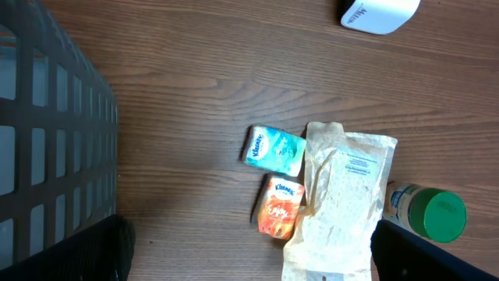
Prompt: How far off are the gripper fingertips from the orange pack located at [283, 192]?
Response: 24.4 cm.

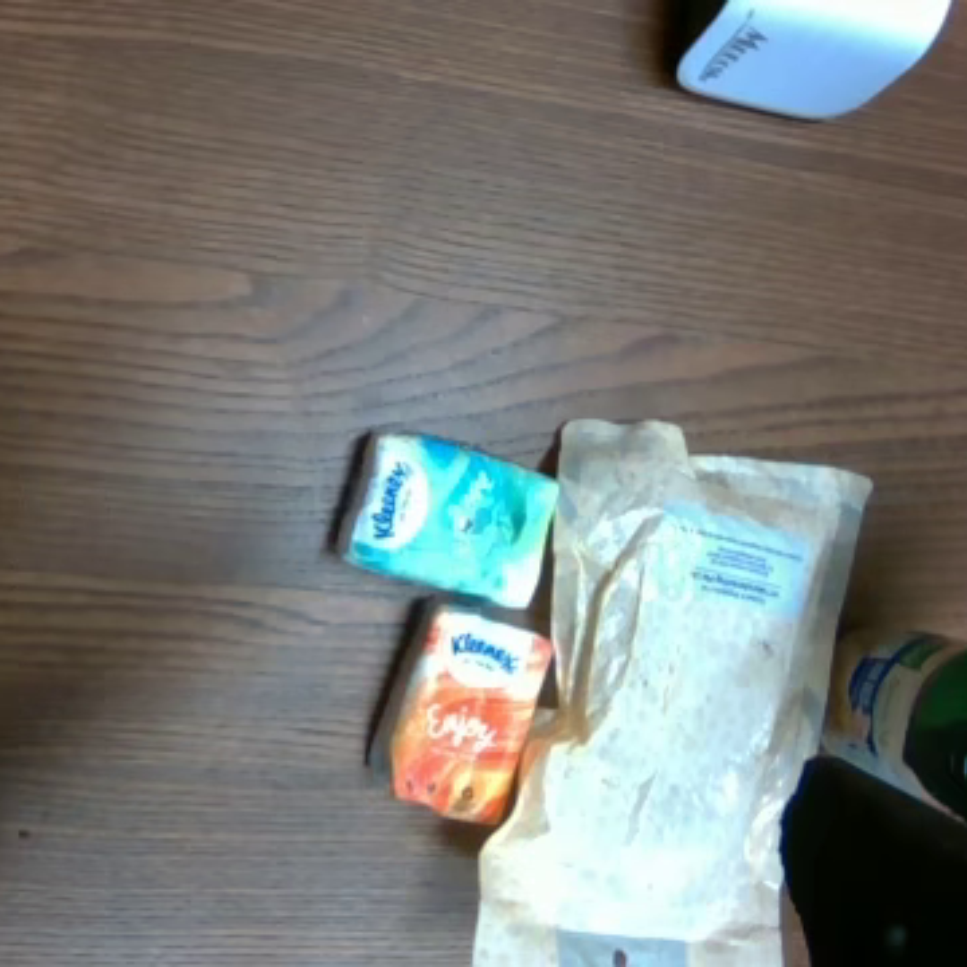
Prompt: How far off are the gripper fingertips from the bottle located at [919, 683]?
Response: 32.5 cm.

